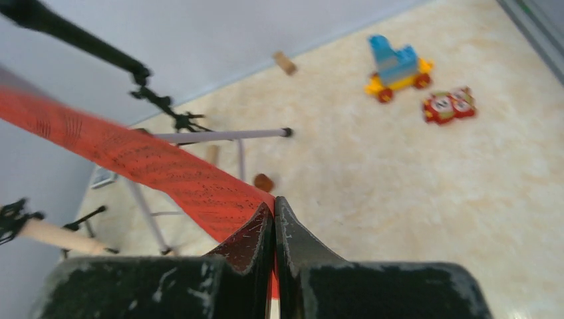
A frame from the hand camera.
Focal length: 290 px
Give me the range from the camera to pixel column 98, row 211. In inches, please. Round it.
30 inches
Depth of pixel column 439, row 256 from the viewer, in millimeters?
370 millimeters
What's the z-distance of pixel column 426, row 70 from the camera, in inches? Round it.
19 inches
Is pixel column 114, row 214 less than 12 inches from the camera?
no
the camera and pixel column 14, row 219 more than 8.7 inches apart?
yes
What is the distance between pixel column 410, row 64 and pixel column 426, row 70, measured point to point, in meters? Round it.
0.04 meters
